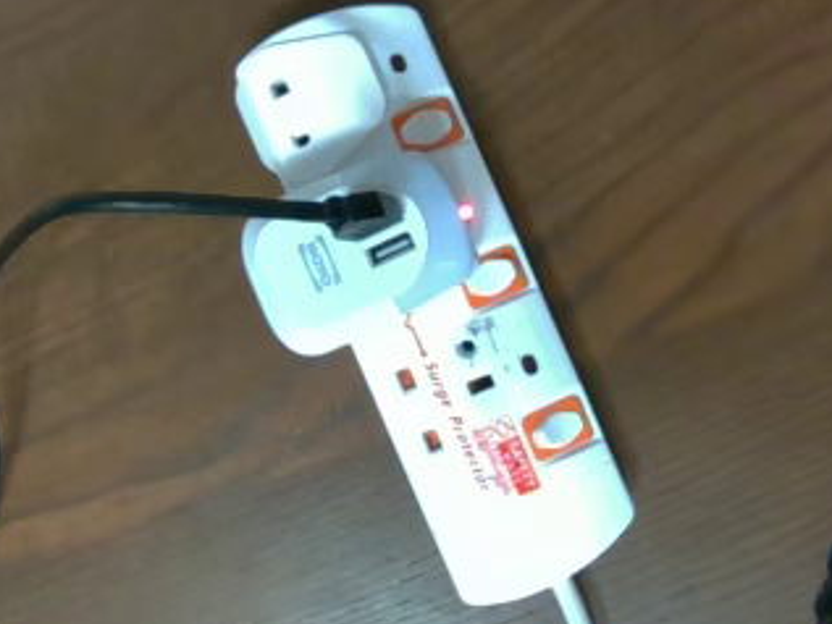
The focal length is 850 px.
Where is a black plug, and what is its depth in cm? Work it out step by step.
Pixel: (360, 216)
Endpoints: (325, 221), (401, 210)
Apparent size = sqrt((401 - 325)**2 + (221 - 210)**2) = 77 px
Actual size ~ 2.2 cm
Depth = focal length * actual size / apparent size = 850 * 2.2 / 77 = 24.3 cm
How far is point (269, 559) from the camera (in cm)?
32.8
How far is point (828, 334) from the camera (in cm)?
28.6
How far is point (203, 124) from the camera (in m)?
0.323
